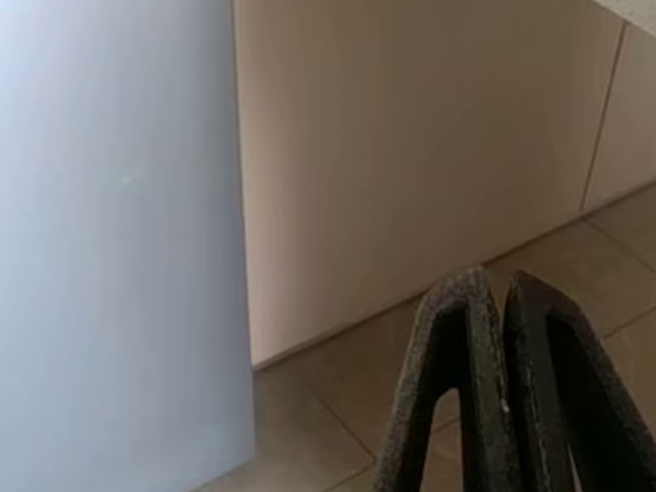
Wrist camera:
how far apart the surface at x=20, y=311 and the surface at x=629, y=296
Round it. Approximately 94 cm
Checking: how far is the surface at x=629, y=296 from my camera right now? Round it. Approximately 153 cm
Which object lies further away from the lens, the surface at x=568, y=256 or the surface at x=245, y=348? The surface at x=568, y=256
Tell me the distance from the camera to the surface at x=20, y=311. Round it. Approximately 95 cm
